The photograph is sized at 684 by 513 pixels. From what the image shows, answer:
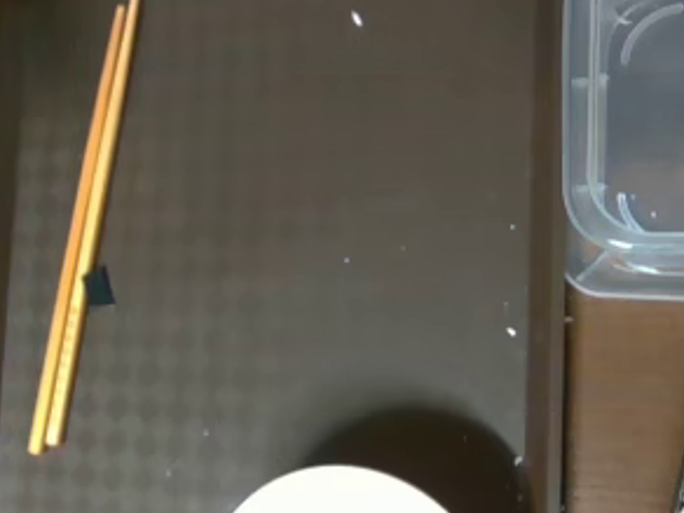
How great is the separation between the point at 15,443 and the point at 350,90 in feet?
0.819

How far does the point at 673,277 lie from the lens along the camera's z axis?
0.307 metres

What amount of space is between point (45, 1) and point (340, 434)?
11.37 inches

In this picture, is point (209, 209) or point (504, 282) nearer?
point (504, 282)

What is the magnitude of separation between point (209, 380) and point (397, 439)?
0.309 ft

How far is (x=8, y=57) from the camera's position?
421 mm

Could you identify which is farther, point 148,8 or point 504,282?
point 148,8

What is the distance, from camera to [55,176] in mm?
402

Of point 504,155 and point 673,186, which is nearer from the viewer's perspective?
point 673,186

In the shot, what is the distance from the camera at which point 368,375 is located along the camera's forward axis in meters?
0.337

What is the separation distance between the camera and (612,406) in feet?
1.010

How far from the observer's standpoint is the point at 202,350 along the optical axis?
0.362 m

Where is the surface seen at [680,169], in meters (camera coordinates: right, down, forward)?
(0.133, -0.034, 0.312)

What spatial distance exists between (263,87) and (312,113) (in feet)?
0.098

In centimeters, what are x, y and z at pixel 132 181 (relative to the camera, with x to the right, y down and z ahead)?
(-10.8, -3.8, 38.8)

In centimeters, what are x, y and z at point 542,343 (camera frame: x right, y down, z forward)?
(8.2, 3.6, 31.7)

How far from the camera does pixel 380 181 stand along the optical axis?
350 mm

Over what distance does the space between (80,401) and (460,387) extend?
0.192 m

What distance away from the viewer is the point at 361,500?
300 mm

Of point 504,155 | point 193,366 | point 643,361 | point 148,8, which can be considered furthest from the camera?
point 148,8

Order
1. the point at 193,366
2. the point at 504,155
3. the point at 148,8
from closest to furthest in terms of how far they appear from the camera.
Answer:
1. the point at 504,155
2. the point at 193,366
3. the point at 148,8

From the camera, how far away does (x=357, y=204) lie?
35.1cm

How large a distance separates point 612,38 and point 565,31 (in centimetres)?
1.9
